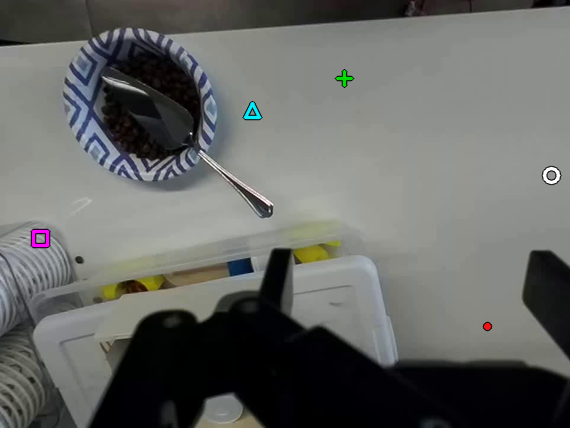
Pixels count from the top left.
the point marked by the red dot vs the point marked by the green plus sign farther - The point marked by the red dot.
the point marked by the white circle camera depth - 48.3 centimetres.
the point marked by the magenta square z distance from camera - 52.3 centimetres.
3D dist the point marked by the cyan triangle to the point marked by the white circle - 35.3 centimetres.
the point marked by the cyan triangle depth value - 48.6 centimetres.
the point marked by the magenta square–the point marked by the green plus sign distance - 38.7 centimetres.
